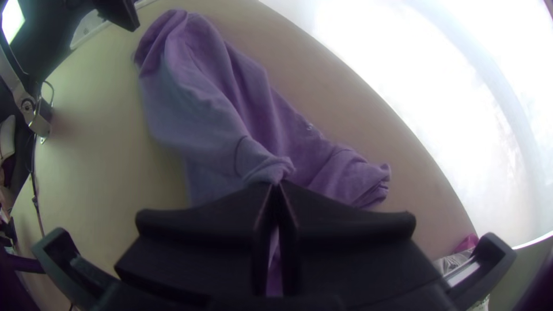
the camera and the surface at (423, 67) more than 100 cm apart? no
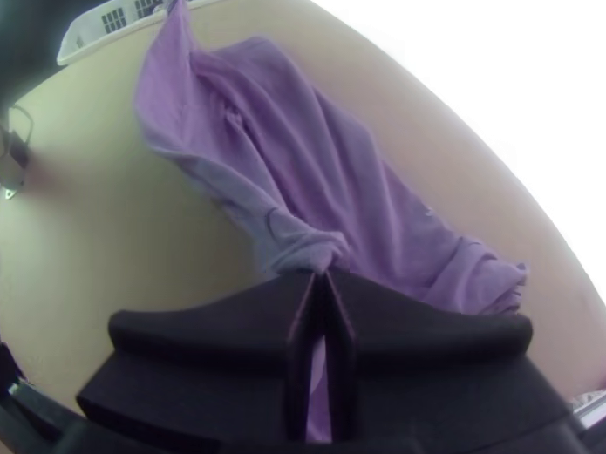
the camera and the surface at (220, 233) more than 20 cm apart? yes
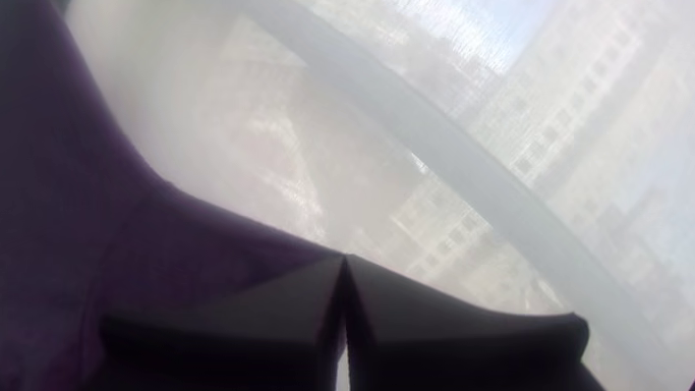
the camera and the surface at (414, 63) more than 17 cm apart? yes
